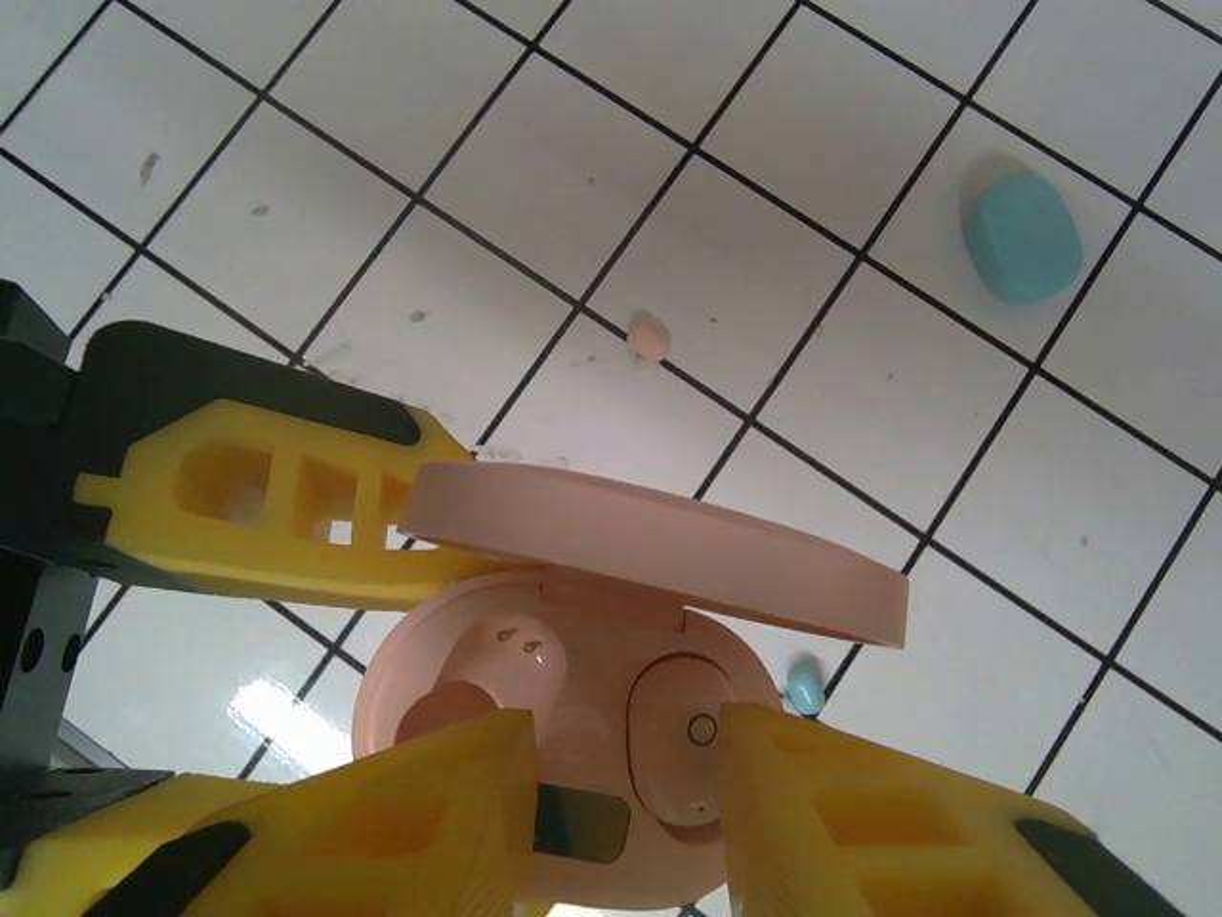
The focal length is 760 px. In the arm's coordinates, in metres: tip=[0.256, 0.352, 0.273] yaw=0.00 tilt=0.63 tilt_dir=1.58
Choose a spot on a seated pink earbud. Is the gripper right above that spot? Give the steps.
Seated pink earbud: pixel (692, 736)
Spot straight below the gripper: (627, 736)
Offset right in the picture ≈ 0.009 m
Offset up in the picture ≈ 0.000 m
Picture right, in the arm's axes = (cos(yaw), sin(yaw)) = (cos(0.00), sin(0.00)) = (1.000, 0.000)
Picture up, in the arm's axes = (-sin(yaw), cos(yaw)) = (0.000, 1.000)
Move = offset right × picture right + offset up × picture up = 0.009 × (1.000, 0.000) + 0.000 × (0.000, 1.000) = (0.009, 0.000) m
Goal = tip + move = (0.256, 0.352) + (0.009, 0.000) = (0.265, 0.352) m
Length of the move = √(0.009² + 0.000²) = 0.009 m
Lined up (within 0.02 m)? 0.009 < 0.02, so yes
